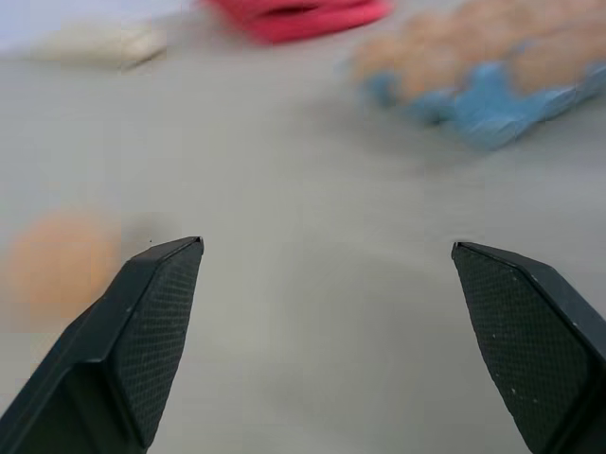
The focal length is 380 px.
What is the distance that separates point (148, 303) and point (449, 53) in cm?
22.5

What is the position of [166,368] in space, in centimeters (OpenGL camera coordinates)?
(-2.7, -2.8, -7.4)

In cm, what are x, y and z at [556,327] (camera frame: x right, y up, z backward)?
(4.3, -1.7, -6.3)

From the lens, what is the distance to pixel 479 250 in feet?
0.295

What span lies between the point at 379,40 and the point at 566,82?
115 millimetres

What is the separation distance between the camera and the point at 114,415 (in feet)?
0.197

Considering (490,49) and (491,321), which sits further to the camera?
(490,49)

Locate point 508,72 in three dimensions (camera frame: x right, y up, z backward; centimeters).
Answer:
(12.2, 9.3, -21.9)

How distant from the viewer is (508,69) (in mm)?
220

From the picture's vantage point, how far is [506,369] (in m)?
0.076

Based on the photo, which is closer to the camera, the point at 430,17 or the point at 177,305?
the point at 177,305

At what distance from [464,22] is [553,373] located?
26.3 cm

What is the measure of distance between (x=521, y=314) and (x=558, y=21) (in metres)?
0.269

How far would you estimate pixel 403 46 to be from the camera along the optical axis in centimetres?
24.0

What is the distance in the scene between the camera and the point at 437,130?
0.242m

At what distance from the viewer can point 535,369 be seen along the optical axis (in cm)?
6.8

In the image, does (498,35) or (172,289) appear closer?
(172,289)

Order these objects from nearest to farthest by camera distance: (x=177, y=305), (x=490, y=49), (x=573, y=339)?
1. (x=573, y=339)
2. (x=177, y=305)
3. (x=490, y=49)

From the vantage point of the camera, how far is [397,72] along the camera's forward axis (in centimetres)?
23.1

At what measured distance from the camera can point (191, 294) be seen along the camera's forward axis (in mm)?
93

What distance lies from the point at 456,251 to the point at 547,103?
0.163 m

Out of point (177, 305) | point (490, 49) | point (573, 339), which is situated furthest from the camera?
point (490, 49)

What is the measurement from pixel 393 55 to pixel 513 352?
0.215m
